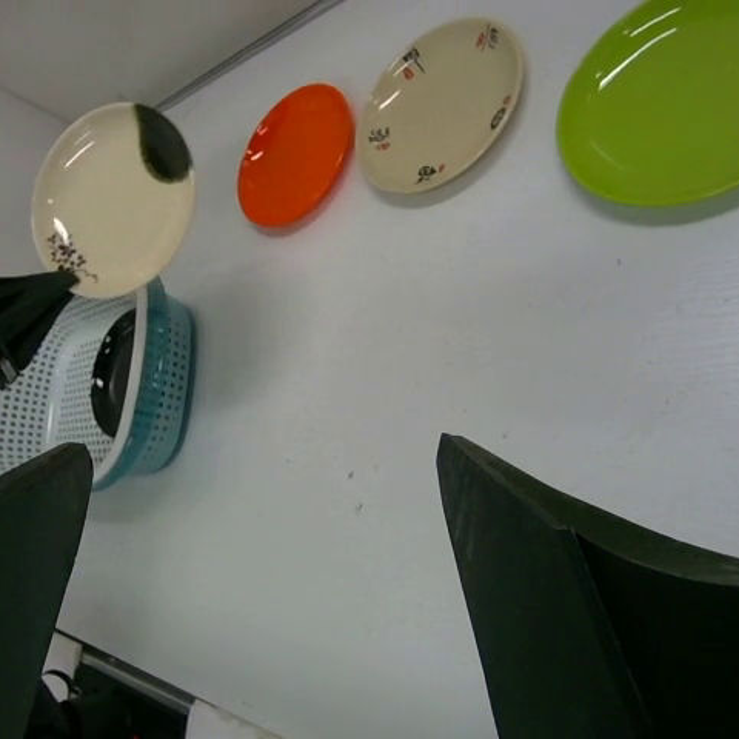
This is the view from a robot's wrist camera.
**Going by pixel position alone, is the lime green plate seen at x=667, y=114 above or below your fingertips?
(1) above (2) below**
1

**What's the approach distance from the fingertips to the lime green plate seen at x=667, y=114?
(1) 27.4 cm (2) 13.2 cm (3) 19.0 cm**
1

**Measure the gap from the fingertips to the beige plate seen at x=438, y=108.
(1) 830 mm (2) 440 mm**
2

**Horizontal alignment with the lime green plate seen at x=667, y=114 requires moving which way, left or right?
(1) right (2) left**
1

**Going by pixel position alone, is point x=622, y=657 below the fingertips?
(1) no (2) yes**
2

